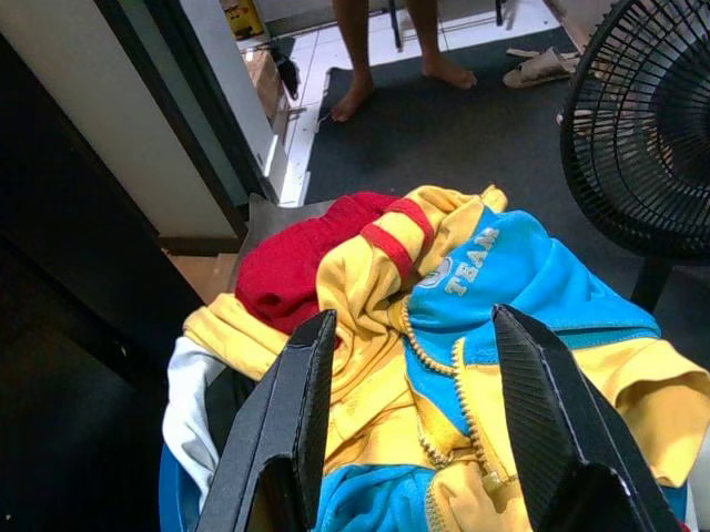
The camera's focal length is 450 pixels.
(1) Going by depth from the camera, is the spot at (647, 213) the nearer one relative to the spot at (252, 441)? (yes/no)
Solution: No
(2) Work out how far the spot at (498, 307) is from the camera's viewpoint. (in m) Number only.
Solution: 0.110
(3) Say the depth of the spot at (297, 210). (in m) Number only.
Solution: 1.201
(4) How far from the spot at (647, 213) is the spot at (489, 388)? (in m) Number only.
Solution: 0.393
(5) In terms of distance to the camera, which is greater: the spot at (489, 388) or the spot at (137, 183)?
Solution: spot at (137, 183)
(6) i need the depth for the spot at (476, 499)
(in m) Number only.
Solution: 0.201
